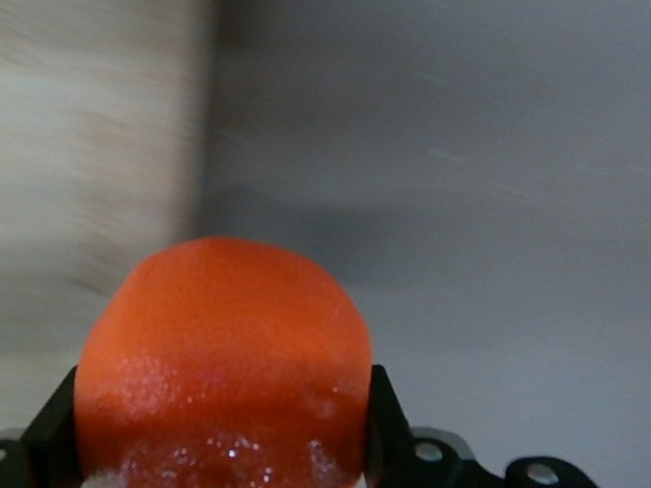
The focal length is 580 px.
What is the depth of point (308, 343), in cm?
12.5
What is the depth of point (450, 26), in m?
0.177
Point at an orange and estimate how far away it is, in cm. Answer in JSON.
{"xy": [224, 371], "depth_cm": 11.9}
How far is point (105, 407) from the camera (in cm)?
12.1
